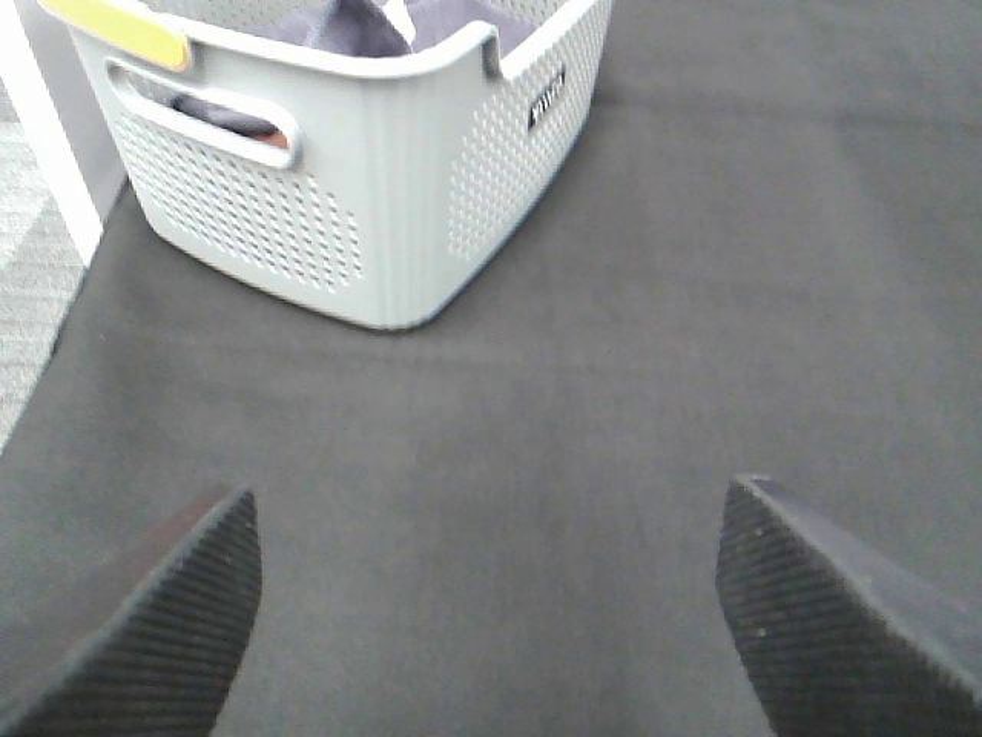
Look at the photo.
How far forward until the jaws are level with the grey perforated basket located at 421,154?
0.294 m
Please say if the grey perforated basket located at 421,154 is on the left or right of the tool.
left
